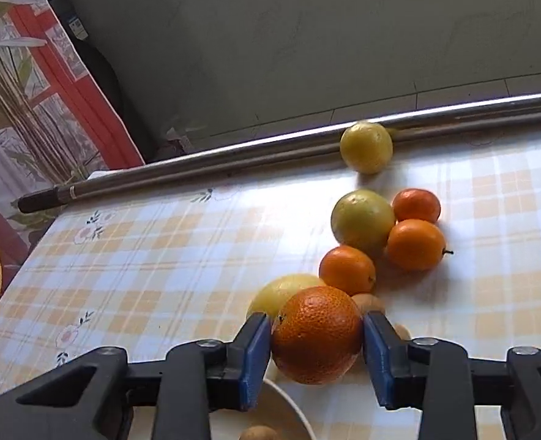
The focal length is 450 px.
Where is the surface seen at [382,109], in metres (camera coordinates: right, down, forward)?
(0.361, -0.361, 1.434)

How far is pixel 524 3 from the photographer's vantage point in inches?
42.42

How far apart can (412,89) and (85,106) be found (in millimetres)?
1008

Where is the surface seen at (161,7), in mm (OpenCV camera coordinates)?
(-396, -743, 1463)

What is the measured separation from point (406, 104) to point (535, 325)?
1271mm

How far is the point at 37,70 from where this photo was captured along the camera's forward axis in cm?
89.9

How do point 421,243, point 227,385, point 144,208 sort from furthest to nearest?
point 144,208
point 421,243
point 227,385

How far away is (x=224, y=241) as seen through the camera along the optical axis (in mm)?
424

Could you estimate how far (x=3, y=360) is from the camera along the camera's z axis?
43.6 cm

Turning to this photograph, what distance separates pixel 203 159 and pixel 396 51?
105.0 centimetres

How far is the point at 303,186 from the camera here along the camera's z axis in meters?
0.437

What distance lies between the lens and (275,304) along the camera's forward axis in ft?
0.882

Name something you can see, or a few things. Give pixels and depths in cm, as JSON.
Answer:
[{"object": "mandarin", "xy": [317, 331], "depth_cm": 13.0}, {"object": "white bowl", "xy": [292, 409], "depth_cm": 23.9}]

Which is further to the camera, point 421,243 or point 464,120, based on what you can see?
point 464,120

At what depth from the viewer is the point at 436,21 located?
121.9cm

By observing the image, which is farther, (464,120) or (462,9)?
(462,9)

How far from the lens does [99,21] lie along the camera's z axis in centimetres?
156.8

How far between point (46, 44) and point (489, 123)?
0.950 m
